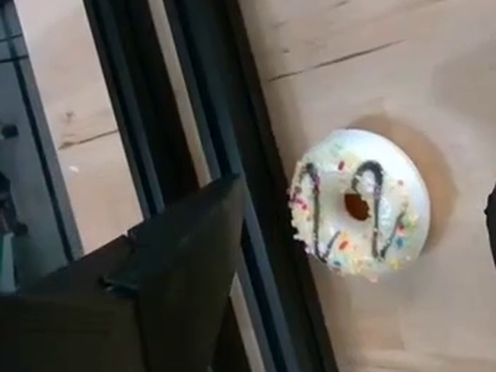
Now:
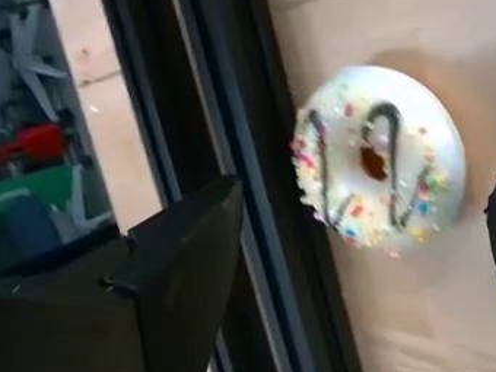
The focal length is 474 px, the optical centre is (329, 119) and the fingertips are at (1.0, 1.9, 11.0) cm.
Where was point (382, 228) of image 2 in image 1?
[365, 259]
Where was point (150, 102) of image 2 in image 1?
[148, 159]
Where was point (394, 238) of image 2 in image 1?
[375, 267]
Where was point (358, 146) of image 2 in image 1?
[345, 194]
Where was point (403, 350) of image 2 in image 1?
[379, 366]
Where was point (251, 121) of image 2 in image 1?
[247, 172]
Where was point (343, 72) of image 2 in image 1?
[334, 134]
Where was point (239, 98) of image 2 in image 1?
[237, 151]
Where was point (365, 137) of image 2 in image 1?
[353, 187]
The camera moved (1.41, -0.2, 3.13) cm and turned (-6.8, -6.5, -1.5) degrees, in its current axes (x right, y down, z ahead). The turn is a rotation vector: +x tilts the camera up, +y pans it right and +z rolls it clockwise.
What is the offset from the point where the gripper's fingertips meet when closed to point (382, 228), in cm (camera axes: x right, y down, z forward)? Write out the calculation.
Same point in image 1: (365, 259)
Lens distortion: small
Corrected for the turn = (365, 259) rotated by (6.8, 6.5, 1.5) degrees = (415, 203)
Parallax in x = 415 - 382 = 33 px
Pixels from centre = 415 - 329 = 86 px
Depth = (focal length * move right - pixels from centre * move ahead) / parallax = (474 * 1.41 - 86 * 3.13) / 33 = (668.34 - 269.18) / 33 = 399.16 / 33 = 12.1 cm
Right of the camera = (x - centre x) * depth / focal length = (382 - 329) * 12.1 / 474 = 1.4 cm
Down from the camera = (y - centre y) * depth / focal length = (228 - 119) * 12.1 / 474 = 2.8 cm
Offset = (right, down, depth) - fingertips = (1.4, 2.8, 12.1) - (1.0, 1.9, 11.0) = (0.4, 0.9, 1.1) cm
Between the fingers? maybe
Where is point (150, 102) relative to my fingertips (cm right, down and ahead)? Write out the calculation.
Same point in image 1: (148, 159)
Lens distortion: small
Corrected for the turn = (148, 159) rotated by (6.8, 6.5, 1.5) degrees = (207, 98)
Parallax in x = 207 - 150 = 57 px
Pixels from centre = 207 - 329 = -122 px
Depth = (focal length * move right - pixels from centre * move ahead) / parallax = (474 * 1.41 - (-122) * 3.13) / 57 = (668.34 - (-381.86)) / 57 = 1050.2 / 57 = 18.4 cm
Right of the camera = (x - centre x) * depth / focal length = (150 - 329) * 18.4 / 474 = -6.9 cm
Down from the camera = (y - centre y) * depth / focal length = (102 - 119) * 18.4 / 474 = -0.7 cm
Offset = (right, down, depth) - fingertips = (-6.9, -0.7, 18.4) - (1.0, 1.9, 11.0) = (-7.9, -2.6, 7.4) cm
Between the fingers? no
